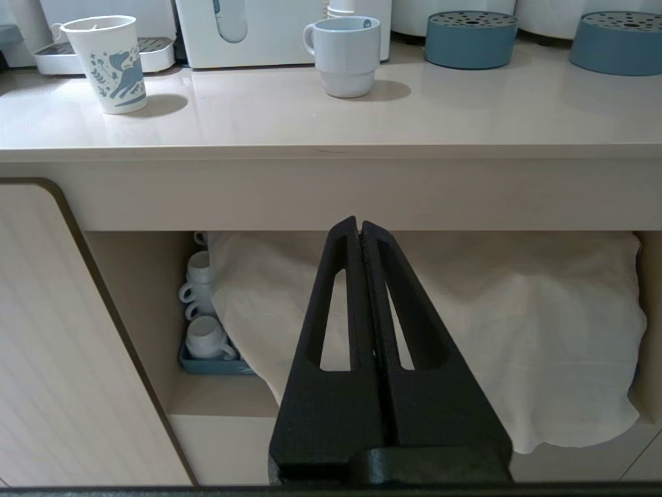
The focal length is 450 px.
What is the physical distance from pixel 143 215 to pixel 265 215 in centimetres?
14.0

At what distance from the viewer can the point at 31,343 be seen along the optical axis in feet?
2.078

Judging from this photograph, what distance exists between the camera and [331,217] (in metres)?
0.495

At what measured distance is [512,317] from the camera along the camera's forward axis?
707 mm

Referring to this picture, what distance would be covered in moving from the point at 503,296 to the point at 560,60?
34.7 centimetres

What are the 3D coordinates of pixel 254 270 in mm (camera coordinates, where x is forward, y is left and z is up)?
(765, 129, -35)

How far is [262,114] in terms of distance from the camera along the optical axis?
50.5 centimetres

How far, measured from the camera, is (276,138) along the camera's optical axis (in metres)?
0.454

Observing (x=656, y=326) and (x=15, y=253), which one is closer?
(x=15, y=253)

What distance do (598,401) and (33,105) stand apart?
93.0 centimetres

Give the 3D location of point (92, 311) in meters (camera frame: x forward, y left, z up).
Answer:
(0.584, 0.312, -0.082)

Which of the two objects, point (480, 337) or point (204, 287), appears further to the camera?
point (204, 287)

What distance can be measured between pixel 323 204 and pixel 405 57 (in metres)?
0.315

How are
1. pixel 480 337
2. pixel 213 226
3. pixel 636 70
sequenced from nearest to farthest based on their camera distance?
pixel 213 226
pixel 636 70
pixel 480 337

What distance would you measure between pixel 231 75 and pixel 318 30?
17.4 centimetres

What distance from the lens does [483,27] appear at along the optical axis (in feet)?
1.934

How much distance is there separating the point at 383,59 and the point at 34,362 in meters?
0.675

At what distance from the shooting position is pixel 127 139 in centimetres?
46.3

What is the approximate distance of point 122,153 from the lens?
1.478ft

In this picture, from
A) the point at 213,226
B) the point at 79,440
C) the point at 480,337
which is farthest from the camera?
the point at 79,440

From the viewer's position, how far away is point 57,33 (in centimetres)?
66.7

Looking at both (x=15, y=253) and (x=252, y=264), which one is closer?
(x=15, y=253)

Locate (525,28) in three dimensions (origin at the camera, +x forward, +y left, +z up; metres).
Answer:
(0.707, -0.302, 0.342)
